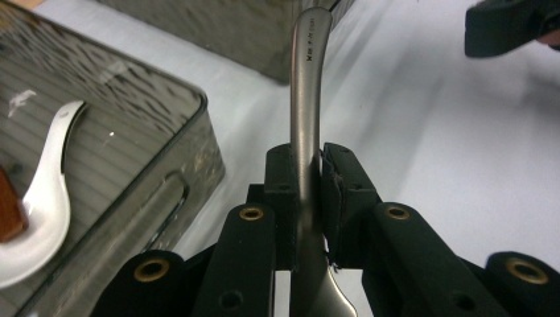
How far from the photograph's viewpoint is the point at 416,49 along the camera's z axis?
10.38 inches

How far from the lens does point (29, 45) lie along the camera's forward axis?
0.706 ft

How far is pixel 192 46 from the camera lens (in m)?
0.261

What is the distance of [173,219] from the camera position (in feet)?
0.517

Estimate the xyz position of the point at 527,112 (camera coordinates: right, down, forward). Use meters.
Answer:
(0.200, -0.037, 0.230)

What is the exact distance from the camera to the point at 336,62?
0.255 m

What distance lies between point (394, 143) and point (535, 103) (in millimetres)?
131

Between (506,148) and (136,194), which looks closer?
(136,194)

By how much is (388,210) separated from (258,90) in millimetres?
185

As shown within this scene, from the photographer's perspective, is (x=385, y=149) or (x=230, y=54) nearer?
(x=385, y=149)

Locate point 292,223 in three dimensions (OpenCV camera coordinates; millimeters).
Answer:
(3, 18, 80)

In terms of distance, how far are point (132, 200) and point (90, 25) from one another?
24.5 centimetres

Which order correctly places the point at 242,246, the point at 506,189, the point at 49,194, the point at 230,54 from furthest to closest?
the point at 230,54 > the point at 506,189 > the point at 49,194 > the point at 242,246

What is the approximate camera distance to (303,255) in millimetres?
86

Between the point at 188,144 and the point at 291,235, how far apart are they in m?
0.078

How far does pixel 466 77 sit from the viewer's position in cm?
24.8

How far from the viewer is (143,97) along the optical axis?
7.23 inches

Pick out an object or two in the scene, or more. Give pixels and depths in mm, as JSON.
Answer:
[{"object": "metal utensil handle", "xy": [307, 99], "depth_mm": 104}]
